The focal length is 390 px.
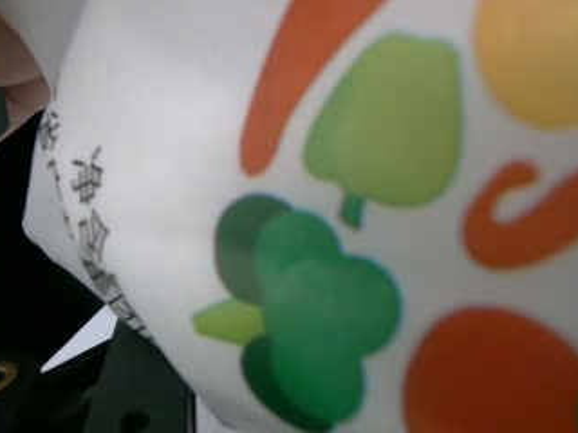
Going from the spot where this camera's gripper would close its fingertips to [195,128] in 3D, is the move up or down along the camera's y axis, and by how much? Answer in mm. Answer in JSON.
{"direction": "up", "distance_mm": 18}

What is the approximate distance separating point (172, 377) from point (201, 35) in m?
0.054

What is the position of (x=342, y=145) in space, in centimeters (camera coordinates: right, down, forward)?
(0.6, -0.8, 4.5)

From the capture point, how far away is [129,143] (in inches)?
2.34

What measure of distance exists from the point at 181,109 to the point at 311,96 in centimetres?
1.9

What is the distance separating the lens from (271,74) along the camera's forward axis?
0.158 ft

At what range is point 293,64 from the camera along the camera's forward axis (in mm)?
47

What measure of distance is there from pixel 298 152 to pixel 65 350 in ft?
1.287

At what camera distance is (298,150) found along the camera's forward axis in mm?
47

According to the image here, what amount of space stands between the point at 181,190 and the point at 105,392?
1.41 inches

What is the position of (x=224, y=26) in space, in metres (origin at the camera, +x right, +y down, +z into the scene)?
(-0.008, -0.025, 0.051)

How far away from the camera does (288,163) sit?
0.048 meters

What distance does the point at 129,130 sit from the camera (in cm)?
5.9

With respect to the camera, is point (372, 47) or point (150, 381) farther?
point (150, 381)

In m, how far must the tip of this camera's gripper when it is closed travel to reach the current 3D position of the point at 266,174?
0.065

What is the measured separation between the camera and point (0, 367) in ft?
0.219

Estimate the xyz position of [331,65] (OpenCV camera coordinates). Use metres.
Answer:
(0.005, -0.017, 0.045)

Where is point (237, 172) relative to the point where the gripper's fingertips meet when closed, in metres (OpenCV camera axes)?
(-0.011, -0.012, -0.062)

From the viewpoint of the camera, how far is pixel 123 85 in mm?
60

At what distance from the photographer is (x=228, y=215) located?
2.04 inches

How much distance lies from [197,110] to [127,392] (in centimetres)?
4.6
